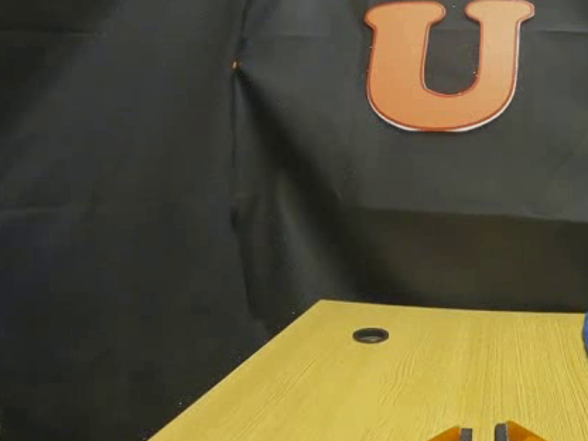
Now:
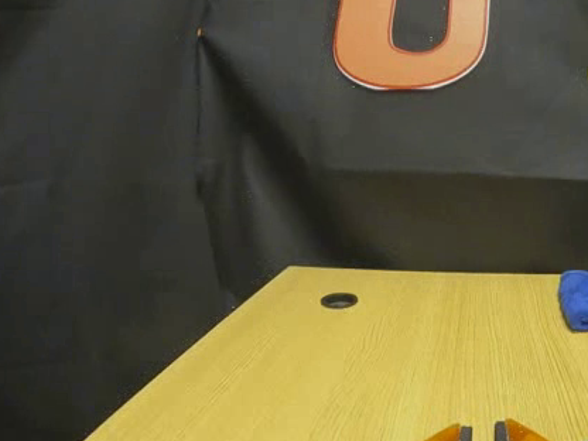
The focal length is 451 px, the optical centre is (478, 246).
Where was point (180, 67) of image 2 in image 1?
[215, 99]
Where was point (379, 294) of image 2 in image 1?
[409, 330]
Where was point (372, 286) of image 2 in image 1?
[402, 322]
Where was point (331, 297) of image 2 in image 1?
[362, 332]
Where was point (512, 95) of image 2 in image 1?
[540, 138]
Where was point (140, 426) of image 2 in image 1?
out of view
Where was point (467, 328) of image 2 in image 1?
[495, 365]
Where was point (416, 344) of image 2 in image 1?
[446, 379]
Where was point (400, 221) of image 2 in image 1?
[430, 258]
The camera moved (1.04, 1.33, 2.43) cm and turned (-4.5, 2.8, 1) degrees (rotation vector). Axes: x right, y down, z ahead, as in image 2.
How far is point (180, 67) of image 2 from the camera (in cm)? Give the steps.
In image 1: (215, 99)
Lens distortion: too large to triangulate
Depth by eye ≈ 63.0 cm
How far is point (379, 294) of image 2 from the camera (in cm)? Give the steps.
In image 1: (409, 330)
Lens distortion: too large to triangulate
Depth by eye ≈ 64.8 cm
